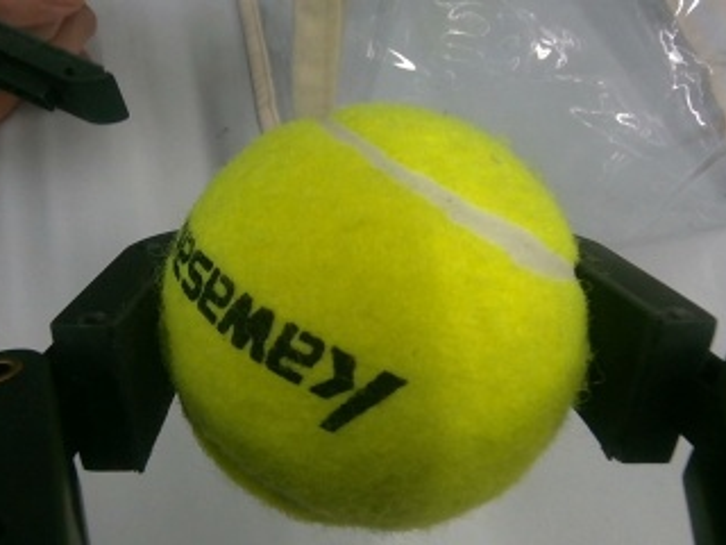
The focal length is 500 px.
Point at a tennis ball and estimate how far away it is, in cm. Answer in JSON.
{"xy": [373, 323], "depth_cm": 6.1}
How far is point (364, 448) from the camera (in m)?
0.064
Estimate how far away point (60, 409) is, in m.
0.065
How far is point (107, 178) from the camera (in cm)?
26.4
